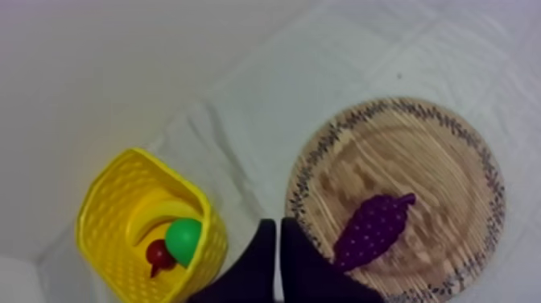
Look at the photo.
Determine the distance from the spot at pixel [130, 238] to the spot at pixel [490, 210]. I need it in inches.
Answer: 23.3
When you look at this photo, can you tell me which of the two, the spot at pixel [281, 167] or the spot at pixel [490, 210], is positioned farther away from the camera that took it?
Answer: spot at pixel [281, 167]
I'd like the distance from the camera to the spot at pixel [467, 120]. I need it in inches.
Answer: 16.9
Is it more than 9.4 inches from the camera to the spot at pixel [130, 238]?
Answer: yes
Pick the nearer of the spot at pixel [220, 59] and the spot at pixel [24, 64].
Answer: spot at pixel [24, 64]
depth of the spot at pixel [421, 139]
I need it in inches.
Answer: 17.5
